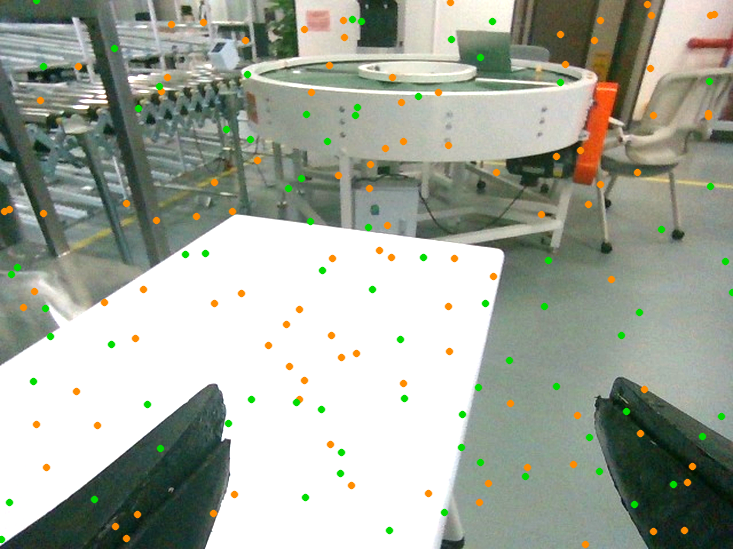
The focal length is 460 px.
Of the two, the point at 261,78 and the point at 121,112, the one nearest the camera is the point at 121,112.
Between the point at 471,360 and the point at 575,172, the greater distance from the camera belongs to the point at 575,172.
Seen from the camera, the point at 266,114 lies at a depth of 1.871 m.
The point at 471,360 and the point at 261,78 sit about 1.763 m from each other.
